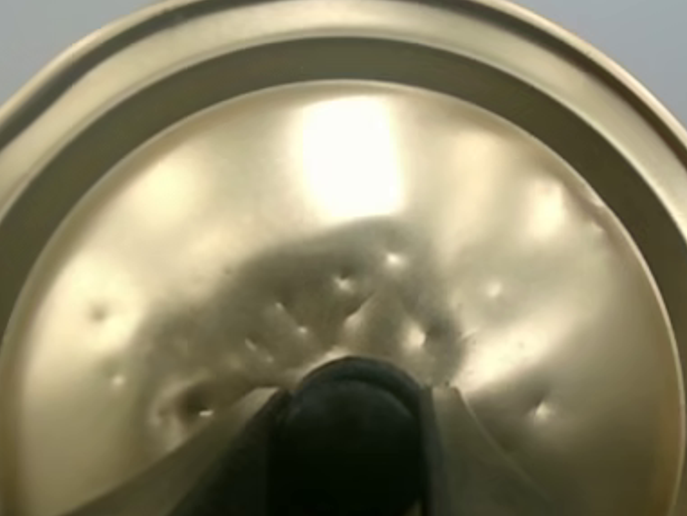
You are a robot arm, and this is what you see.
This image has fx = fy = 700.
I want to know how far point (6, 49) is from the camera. 29.3 cm.
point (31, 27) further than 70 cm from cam No.
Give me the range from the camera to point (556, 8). 30.3 cm.
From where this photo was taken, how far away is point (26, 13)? 29.1 cm.
